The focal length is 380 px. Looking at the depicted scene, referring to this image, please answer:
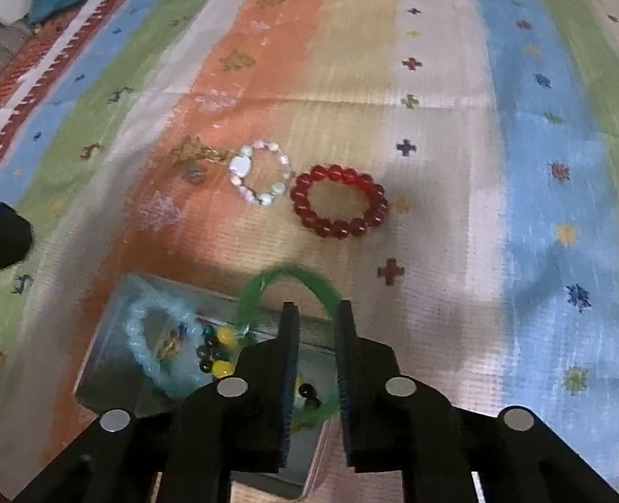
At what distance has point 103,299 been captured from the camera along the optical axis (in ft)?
0.871

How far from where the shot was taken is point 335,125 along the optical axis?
0.317 meters

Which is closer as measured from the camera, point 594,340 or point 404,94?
point 594,340

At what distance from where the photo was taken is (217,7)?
44.3cm

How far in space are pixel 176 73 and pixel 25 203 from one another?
0.231 m

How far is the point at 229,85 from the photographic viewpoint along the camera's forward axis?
359 millimetres

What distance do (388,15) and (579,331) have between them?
0.393 metres

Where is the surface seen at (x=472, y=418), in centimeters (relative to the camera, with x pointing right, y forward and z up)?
(3.6, 7.3, -3.8)

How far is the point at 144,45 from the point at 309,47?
9.63 inches

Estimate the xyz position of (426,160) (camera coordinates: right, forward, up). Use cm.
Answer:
(9.3, 28.5, 7.2)

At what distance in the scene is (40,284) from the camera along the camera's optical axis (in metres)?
0.282

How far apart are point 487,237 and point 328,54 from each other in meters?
0.252

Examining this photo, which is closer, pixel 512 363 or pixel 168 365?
pixel 512 363

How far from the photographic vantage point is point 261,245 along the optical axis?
0.275 m

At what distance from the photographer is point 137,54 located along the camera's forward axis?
0.424 metres

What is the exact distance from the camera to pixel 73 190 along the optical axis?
0.331m

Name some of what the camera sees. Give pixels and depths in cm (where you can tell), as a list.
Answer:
- metal tin (120, 365): 21.1 cm
- green bangle (290, 276)
- pale blue bracelet (151, 347)
- striped bedspread (539, 131): 28.1 cm

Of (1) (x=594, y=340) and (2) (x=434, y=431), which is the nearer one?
(2) (x=434, y=431)
